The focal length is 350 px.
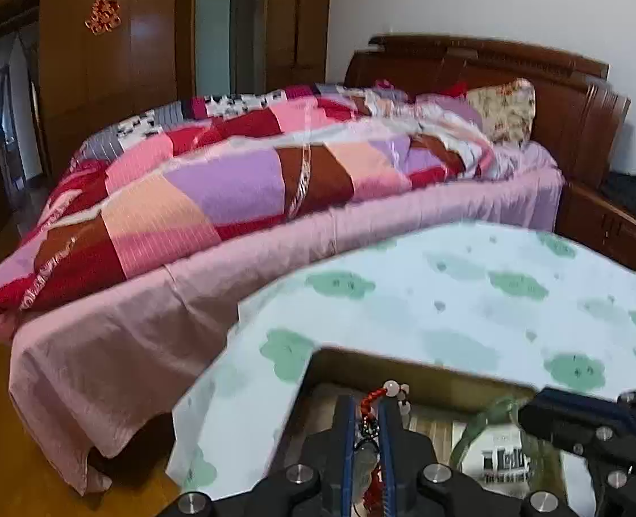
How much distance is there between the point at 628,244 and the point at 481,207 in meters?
0.715

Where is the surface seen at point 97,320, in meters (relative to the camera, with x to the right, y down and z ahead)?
(-0.416, 0.095, 0.552)

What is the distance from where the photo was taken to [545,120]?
1301mm

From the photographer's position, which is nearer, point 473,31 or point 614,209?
point 614,209

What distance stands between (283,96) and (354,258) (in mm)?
1834

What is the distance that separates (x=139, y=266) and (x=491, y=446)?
0.640 meters

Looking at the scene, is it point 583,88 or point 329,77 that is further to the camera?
point 329,77

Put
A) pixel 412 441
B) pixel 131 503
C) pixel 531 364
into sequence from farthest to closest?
pixel 131 503 > pixel 531 364 > pixel 412 441

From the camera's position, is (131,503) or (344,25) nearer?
(131,503)

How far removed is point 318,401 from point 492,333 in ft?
0.553

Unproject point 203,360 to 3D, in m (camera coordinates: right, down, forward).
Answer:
(-0.246, 0.205, 0.687)

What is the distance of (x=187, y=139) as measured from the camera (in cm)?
89.6

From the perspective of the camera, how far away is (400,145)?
1.034m

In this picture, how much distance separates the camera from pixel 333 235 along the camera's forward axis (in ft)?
2.587

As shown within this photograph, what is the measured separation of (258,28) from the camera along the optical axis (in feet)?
8.453

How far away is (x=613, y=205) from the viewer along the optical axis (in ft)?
3.399

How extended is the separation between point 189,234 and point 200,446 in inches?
21.11

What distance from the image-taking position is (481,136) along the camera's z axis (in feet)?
3.757

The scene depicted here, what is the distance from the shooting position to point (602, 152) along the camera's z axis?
43.56 inches

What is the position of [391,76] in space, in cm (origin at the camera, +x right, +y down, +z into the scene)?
(46.3, -128.3, 216.1)

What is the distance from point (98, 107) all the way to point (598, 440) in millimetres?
3243

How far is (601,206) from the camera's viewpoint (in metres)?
1.073

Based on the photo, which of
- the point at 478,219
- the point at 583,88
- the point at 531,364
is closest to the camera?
the point at 531,364
